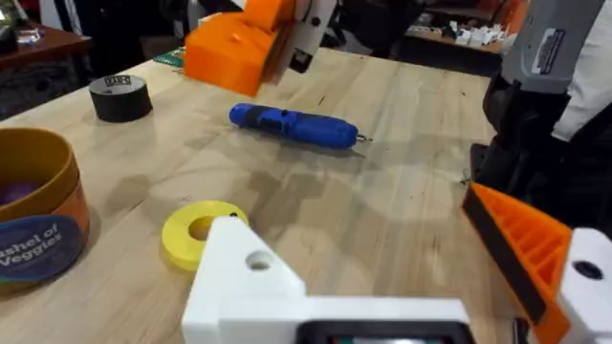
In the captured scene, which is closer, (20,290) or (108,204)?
(20,290)

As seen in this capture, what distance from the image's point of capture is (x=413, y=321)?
0.099 m

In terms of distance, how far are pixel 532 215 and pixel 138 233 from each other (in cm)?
36.0

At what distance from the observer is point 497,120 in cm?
40.4

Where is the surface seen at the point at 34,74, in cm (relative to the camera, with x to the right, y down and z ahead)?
(-228.0, -86.3, 295.8)

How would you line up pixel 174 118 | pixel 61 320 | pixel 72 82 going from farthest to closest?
1. pixel 72 82
2. pixel 174 118
3. pixel 61 320

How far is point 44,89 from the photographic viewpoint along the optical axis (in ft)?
8.962

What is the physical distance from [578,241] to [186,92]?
660mm

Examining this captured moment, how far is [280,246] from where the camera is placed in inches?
14.79

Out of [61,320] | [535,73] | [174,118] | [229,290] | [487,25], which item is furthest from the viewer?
[487,25]

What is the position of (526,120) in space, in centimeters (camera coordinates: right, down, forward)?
(24.0, -5.9, 37.5)

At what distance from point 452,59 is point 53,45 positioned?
1.635 meters

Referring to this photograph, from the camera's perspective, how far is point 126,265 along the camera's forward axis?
0.343 metres

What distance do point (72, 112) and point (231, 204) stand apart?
38.5 cm

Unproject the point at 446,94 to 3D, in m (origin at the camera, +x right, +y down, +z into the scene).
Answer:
(0.310, -0.177, 0.756)

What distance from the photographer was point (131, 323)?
29.6 cm

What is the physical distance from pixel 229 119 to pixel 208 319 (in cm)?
51.9

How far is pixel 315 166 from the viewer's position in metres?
0.503

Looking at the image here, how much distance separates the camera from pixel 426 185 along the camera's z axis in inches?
18.99

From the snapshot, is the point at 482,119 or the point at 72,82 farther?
the point at 72,82

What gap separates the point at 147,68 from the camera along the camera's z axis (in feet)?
2.526

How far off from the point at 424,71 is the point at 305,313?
0.880 m

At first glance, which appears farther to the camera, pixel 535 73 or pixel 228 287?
pixel 535 73
